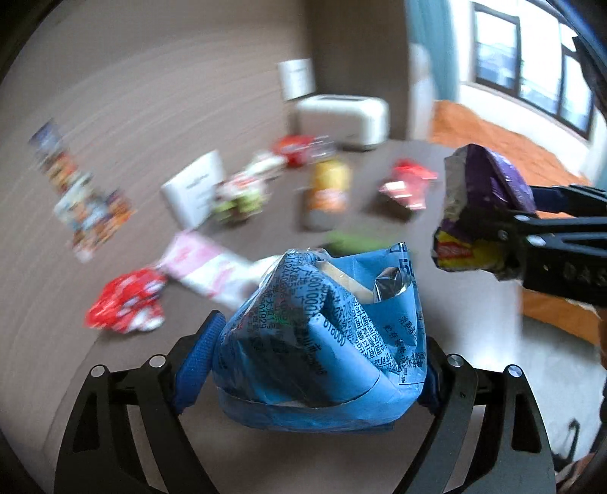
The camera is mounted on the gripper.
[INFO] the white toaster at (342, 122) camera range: 38.8 cm
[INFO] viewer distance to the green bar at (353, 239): 23.9 cm
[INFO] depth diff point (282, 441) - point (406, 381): 8.1 cm
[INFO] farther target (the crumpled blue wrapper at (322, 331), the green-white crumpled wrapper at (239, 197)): the green-white crumpled wrapper
